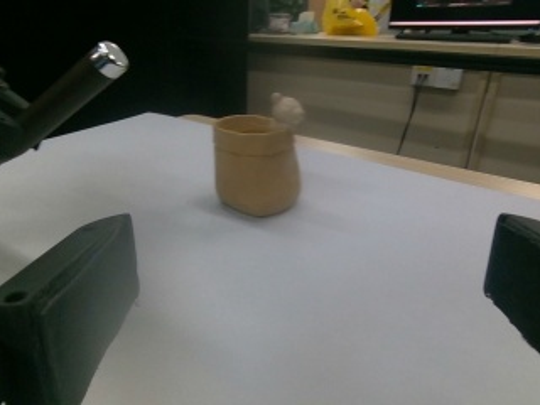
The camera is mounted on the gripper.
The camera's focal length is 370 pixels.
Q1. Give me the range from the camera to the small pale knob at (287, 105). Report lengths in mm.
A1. 318

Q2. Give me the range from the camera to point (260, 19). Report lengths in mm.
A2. 1929

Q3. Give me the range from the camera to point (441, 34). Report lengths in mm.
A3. 1555

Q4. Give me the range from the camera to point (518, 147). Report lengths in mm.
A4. 1302

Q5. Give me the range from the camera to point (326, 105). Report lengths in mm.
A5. 1622

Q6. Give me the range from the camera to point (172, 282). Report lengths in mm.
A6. 260

